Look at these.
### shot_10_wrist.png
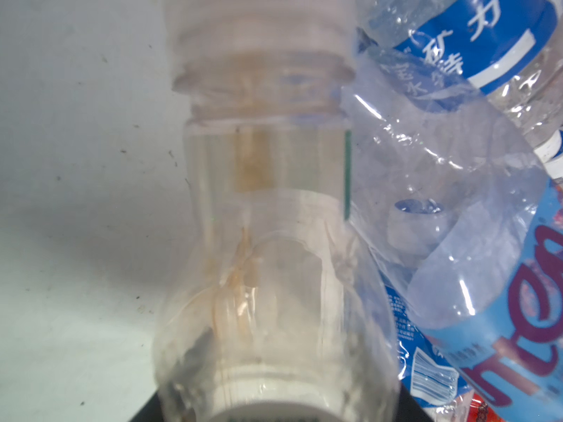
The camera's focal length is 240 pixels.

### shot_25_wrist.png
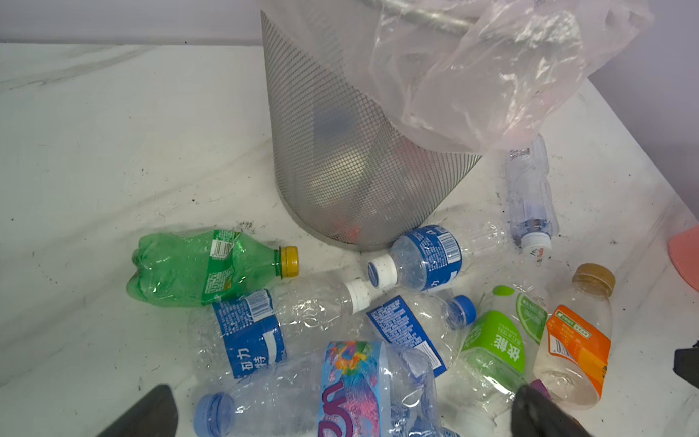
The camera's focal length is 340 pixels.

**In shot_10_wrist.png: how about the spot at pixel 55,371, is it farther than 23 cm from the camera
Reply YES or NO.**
NO.

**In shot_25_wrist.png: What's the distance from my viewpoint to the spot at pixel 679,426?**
38.1 cm.

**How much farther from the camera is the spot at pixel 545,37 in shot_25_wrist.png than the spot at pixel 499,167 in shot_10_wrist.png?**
5.3 cm.

